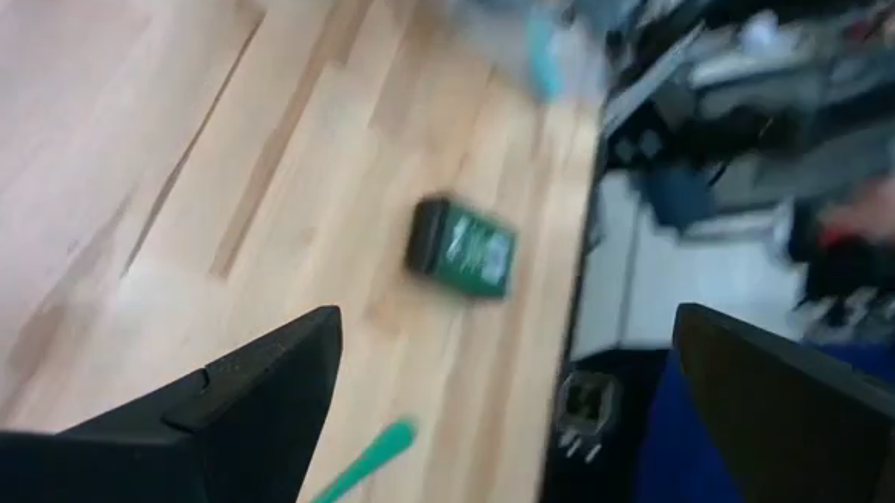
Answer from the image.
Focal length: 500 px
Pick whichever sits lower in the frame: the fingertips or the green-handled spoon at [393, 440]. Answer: the green-handled spoon at [393, 440]
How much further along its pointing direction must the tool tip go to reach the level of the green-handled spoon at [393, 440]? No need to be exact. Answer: approx. 17 centimetres
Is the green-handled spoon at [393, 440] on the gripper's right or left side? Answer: left
